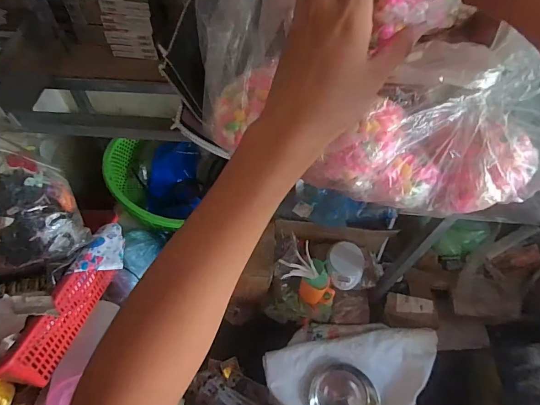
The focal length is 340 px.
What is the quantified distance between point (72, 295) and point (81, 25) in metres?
0.563

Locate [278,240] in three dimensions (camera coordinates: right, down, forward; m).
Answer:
(0.025, 0.127, 1.205)

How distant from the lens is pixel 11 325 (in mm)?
574

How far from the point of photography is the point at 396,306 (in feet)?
4.168

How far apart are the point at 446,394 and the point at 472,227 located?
2.321ft

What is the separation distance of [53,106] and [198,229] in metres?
1.245

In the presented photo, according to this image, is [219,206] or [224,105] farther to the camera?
[224,105]

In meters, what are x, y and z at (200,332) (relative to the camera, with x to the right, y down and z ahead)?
(-0.052, 0.095, 0.256)

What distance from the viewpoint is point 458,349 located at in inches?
55.94

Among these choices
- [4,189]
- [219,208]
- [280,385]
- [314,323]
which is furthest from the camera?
[314,323]

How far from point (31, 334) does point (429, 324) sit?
47.52 inches

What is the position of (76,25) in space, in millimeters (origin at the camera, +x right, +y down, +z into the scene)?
(-410, -376, 656)

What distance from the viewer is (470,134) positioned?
1.103 feet

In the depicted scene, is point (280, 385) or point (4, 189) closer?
point (4, 189)

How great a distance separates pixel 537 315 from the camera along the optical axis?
1365 millimetres

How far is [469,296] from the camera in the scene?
1336mm

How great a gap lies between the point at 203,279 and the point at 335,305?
1096 mm

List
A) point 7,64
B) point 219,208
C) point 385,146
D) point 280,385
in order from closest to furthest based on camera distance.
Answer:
point 219,208 → point 385,146 → point 7,64 → point 280,385

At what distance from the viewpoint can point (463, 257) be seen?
4.229 ft

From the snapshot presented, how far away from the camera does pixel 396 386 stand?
1.109m

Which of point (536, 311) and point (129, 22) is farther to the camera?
point (536, 311)

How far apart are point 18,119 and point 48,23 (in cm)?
21.2

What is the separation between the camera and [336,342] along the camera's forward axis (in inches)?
45.29
